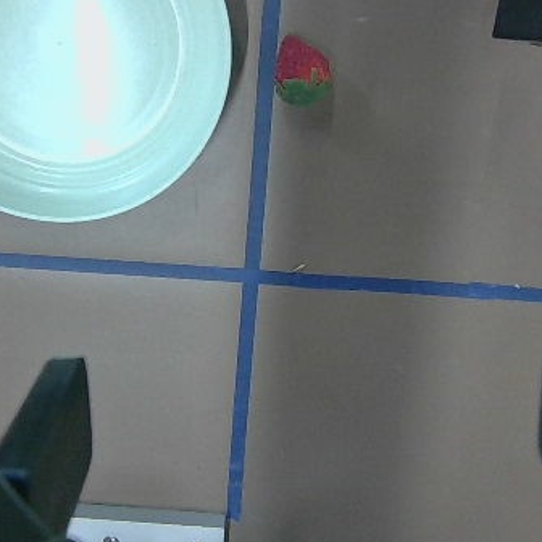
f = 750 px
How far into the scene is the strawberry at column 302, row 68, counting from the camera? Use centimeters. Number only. 40.0
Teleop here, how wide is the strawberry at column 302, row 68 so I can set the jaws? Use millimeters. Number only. 29
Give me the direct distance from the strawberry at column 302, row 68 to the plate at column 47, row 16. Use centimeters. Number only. 14.4
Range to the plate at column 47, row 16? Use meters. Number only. 0.415
